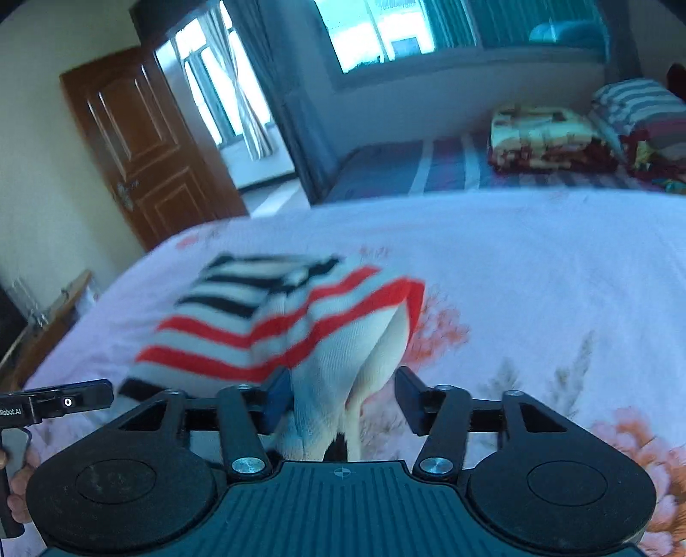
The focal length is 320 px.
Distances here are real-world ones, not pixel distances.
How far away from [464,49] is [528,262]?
1630 mm

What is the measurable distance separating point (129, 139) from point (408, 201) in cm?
198.9

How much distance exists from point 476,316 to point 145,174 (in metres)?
2.095

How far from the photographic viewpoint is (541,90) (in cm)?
111.4

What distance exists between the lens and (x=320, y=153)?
5.379 feet

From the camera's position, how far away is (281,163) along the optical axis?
314.6cm

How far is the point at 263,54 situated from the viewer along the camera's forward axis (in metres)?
1.268

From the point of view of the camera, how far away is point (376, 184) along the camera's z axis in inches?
48.23

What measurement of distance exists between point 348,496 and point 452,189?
1099 mm

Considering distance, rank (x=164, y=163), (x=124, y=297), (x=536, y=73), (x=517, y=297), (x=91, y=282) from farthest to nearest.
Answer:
1. (x=164, y=163)
2. (x=91, y=282)
3. (x=536, y=73)
4. (x=124, y=297)
5. (x=517, y=297)

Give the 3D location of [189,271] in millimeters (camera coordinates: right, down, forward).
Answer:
(-221, -37, 422)

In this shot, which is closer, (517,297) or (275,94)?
(517,297)

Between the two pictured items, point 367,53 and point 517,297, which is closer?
point 517,297

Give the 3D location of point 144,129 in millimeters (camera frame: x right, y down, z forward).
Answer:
(-1283, -1080, 1555)

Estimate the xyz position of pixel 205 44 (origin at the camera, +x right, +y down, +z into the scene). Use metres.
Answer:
(-1.581, -2.902, 2.540)

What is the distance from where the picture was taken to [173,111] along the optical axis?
1720mm

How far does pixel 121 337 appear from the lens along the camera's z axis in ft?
1.148

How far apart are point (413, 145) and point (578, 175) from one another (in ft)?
2.971

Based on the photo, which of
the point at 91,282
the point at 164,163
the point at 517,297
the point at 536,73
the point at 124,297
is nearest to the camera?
the point at 517,297

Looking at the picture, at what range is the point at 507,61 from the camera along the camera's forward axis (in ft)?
3.599

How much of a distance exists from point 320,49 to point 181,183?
1.243 meters

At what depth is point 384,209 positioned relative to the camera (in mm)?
378

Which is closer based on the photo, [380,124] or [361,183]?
[361,183]
